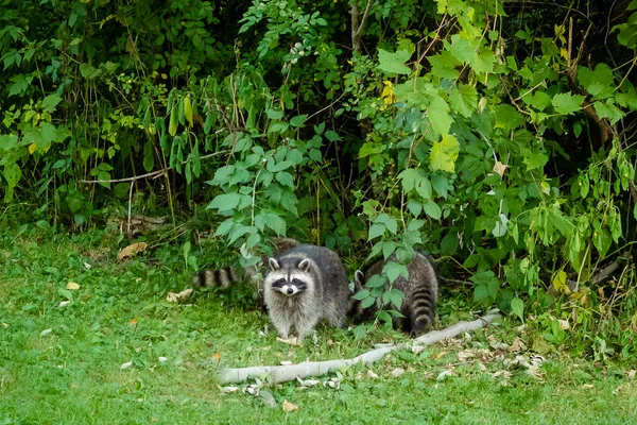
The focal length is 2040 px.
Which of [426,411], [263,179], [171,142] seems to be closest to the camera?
[426,411]

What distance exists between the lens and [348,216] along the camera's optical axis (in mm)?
15844

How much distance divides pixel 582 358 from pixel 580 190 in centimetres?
143

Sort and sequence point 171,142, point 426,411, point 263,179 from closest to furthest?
point 426,411 → point 263,179 → point 171,142

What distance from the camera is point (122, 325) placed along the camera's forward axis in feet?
39.3

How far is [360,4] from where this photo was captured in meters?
13.7

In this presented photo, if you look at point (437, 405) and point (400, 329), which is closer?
point (437, 405)

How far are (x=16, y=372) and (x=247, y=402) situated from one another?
1.15 metres

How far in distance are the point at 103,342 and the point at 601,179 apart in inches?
129

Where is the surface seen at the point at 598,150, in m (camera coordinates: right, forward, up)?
(2.00, 14.60, 0.44)

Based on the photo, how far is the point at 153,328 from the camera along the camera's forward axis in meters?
12.0

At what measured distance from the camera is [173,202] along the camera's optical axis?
16.6 m

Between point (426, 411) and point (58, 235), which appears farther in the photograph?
point (58, 235)

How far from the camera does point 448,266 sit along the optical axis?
49.0 ft

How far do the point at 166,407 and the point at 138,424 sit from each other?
56cm

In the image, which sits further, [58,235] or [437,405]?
[58,235]

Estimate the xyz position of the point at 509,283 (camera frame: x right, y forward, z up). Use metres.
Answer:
(1.24, 13.30, -0.46)

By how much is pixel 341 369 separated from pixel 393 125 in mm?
2005

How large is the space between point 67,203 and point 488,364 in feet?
16.9

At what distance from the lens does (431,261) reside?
13.9 meters

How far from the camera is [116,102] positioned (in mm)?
16406

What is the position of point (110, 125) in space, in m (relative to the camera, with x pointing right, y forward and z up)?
(-1.58, 15.51, 0.66)

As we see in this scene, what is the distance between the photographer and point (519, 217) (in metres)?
12.8
